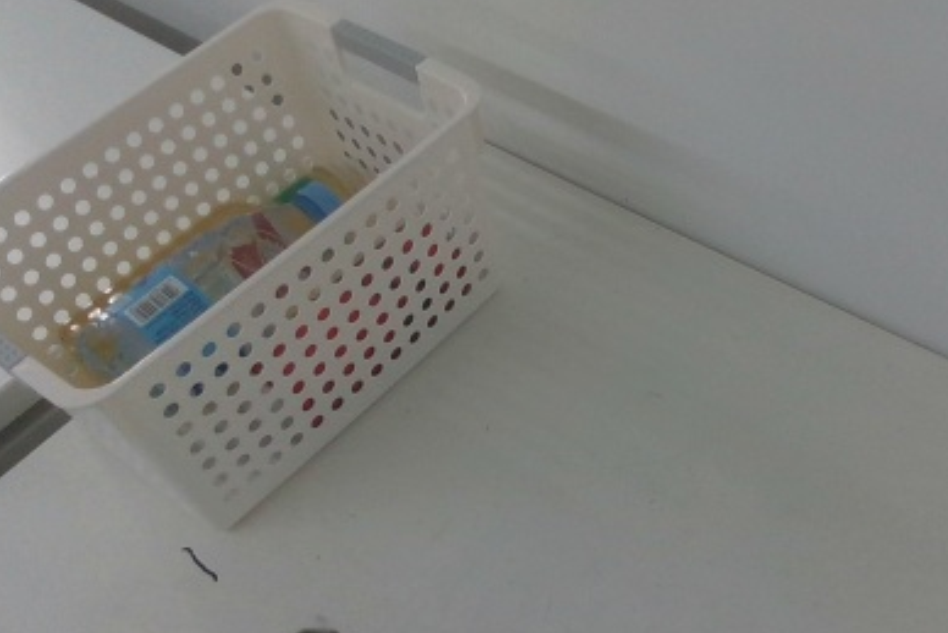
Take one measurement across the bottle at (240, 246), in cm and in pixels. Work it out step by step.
Actual size ≈ 16.8 cm
Endpoints: (81, 359), (327, 186)
Size in the image = √((327 − 81)² + (359 − 186)²) = 301 px
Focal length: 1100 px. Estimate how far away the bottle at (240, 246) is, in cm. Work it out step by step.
Depth = focal length × actual size / size in the image = 1100 × 16.8 / 301 = 61.4 cm
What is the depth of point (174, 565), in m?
0.597
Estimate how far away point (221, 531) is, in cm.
60.7
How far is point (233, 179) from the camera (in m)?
0.693
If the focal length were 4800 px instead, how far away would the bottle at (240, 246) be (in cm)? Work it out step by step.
Depth = focal length × actual size / size in the image = 4800 × 16.8 / 301 = 267.9 cm
